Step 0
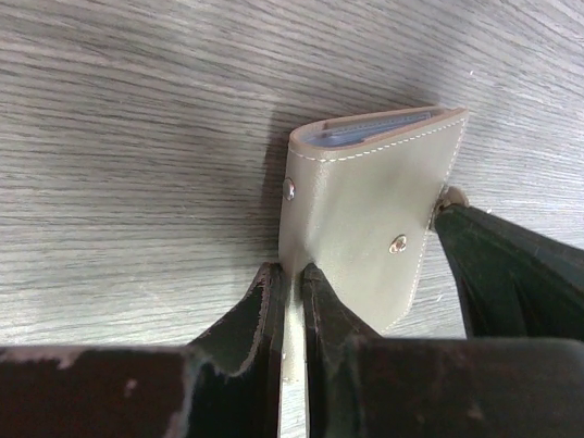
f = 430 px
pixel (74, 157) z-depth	102 millimeters
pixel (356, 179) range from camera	128 millimeters
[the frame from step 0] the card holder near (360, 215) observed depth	140 millimeters
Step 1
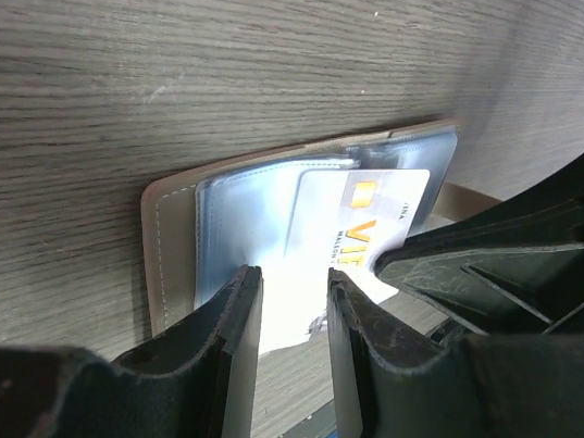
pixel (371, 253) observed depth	181 millimeters
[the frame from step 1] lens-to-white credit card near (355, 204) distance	162 millimeters
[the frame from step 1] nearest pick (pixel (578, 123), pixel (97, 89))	Pixel (97, 89)
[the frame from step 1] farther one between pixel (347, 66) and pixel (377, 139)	Pixel (377, 139)
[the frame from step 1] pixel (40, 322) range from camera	111 millimeters
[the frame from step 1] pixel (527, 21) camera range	210 millimeters
